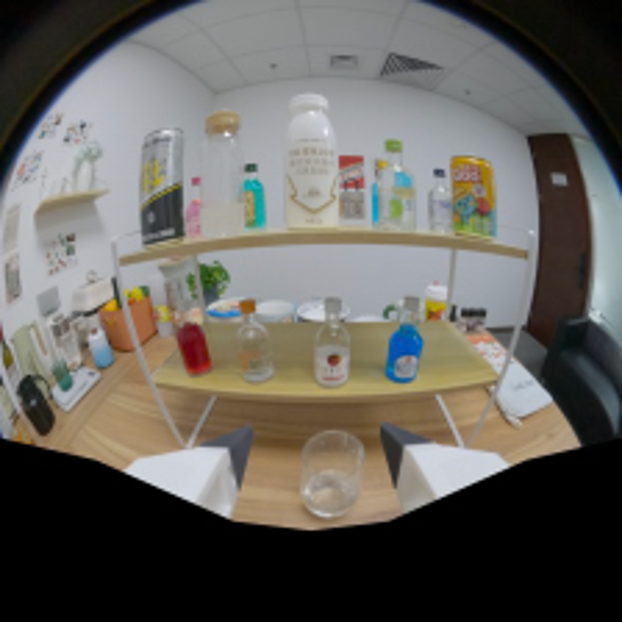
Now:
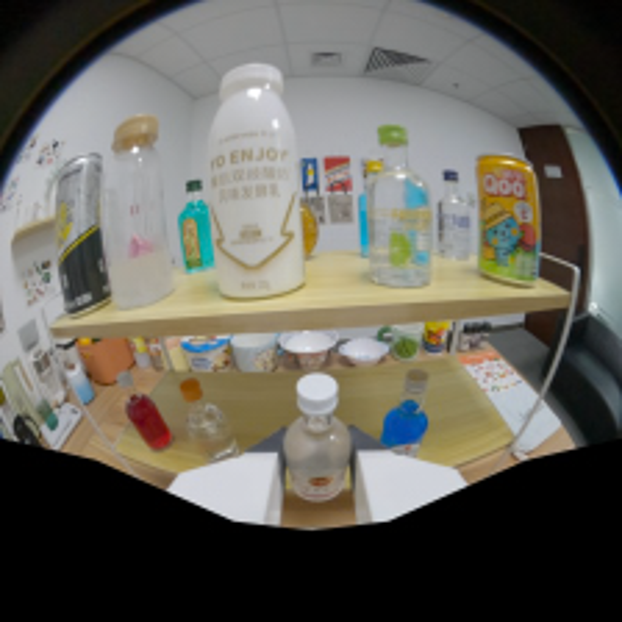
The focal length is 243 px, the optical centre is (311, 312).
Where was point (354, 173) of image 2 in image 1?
[366, 172]
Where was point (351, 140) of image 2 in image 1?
[365, 141]
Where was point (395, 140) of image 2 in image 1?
[395, 149]
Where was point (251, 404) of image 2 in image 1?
[280, 342]
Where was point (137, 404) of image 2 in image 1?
[189, 327]
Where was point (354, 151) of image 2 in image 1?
[368, 151]
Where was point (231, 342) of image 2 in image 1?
hidden
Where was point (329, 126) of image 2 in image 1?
[344, 126]
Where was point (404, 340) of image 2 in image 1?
hidden
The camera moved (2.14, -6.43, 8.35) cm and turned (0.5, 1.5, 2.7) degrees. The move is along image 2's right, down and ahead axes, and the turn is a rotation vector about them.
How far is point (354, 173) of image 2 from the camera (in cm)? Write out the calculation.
Match in image 1: (366, 172)
Lens distortion: too large to triangulate
Depth by eye: about 164.8 cm
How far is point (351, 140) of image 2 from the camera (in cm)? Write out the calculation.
Match in image 1: (365, 141)
Lens distortion: too large to triangulate
Depth by eye: about 154.2 cm
